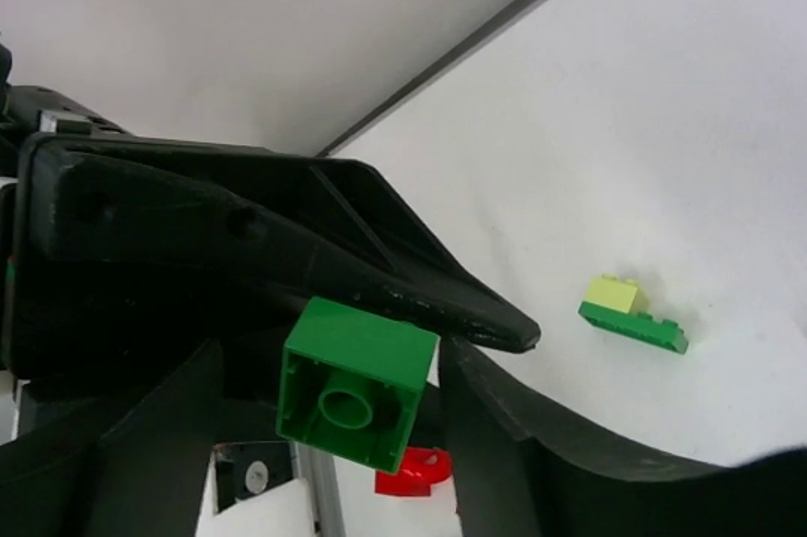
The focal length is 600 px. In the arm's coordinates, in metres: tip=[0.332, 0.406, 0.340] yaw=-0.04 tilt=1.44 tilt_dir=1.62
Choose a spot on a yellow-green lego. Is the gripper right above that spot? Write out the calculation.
Yellow-green lego: at (615, 294)
Where the gripper would land: (330, 346)
Error right in the image ≈ 0.023 m
Error up in the image ≈ 0.123 m
Image right, in the arm's axes = (cos(yaw), sin(yaw)) = (cos(-0.04), sin(-0.04)) = (0.999, -0.040)
Image up, in the arm's axes = (-sin(yaw), cos(yaw)) = (0.040, 0.999)
Move = error right * image right + error up * image up = 0.023 * (0.999, -0.040) + 0.123 * (0.040, 0.999) = (0.028, 0.122) m
New position = tip + move = (0.332, 0.406) + (0.028, 0.122) = (0.360, 0.528) m
Length of the move = sqrt(0.028^2 + 0.122^2) = 0.125 m
Lined up (within 0.02 m)? 0.125 >= 0.02, so no
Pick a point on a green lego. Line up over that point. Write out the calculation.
Green lego: at (356, 366)
Where the gripper would land: (330, 346)
Error right in the image ≈ 0.016 m
Error up in the image ≈ -0.012 m
Image right, in the arm's axes = (cos(yaw), sin(yaw)) = (cos(-0.04), sin(-0.04)) = (0.999, -0.040)
Image up, in the arm's axes = (-sin(yaw), cos(yaw)) = (0.040, 0.999)
Move = error right * image right + error up * image up = 0.016 * (0.999, -0.040) + (-0.012) * (0.040, 0.999) = (0.016, -0.013) m
New position = tip + move = (0.332, 0.406) + (0.016, -0.013) = (0.348, 0.393) m
Length of the move = sqrt(0.016^2 + (-0.013)^2) = 0.021 m
Lined up before the move (within 0.02 m)? 0.021 >= 0.02, so no
